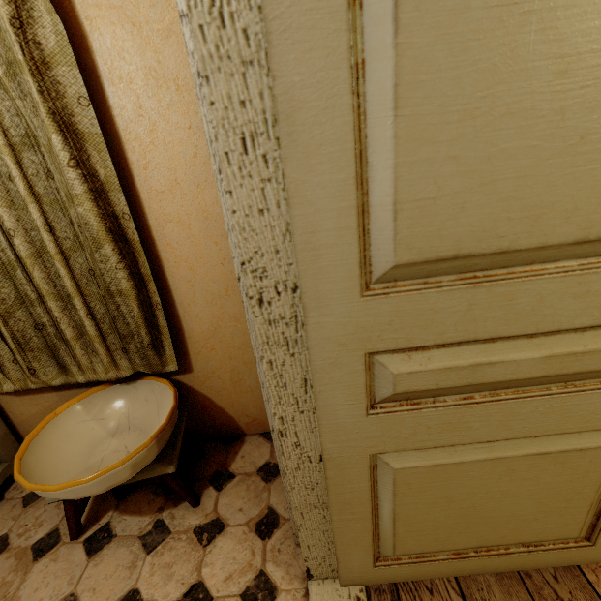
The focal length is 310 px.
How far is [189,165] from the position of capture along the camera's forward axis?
138 cm

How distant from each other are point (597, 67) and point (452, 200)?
0.31m

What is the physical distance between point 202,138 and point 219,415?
1574mm

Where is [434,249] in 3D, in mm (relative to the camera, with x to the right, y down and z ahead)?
(292, -112, 675)

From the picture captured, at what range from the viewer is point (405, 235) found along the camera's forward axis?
0.66 m

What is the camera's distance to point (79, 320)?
1601 millimetres

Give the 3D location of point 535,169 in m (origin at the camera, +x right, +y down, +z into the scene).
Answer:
(0.47, -0.26, 0.61)

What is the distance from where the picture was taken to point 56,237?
1392 mm

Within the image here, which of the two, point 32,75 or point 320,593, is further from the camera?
point 320,593

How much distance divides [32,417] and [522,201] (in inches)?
106

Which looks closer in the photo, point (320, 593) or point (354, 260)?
point (354, 260)

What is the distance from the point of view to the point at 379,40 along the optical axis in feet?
1.75

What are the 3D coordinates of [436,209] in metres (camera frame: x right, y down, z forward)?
(0.28, -0.19, 0.64)

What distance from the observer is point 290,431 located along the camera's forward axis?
93 cm

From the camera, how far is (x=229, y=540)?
147cm

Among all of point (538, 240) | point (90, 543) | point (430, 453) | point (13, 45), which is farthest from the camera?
point (90, 543)

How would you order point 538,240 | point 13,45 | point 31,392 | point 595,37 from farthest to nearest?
point 31,392
point 13,45
point 538,240
point 595,37

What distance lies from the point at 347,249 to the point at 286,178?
0.19 meters

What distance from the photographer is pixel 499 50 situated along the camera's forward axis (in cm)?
53

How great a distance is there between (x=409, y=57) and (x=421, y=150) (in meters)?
0.15

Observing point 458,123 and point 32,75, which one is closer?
point 458,123

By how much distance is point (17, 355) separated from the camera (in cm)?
158

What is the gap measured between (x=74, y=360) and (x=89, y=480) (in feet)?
2.30
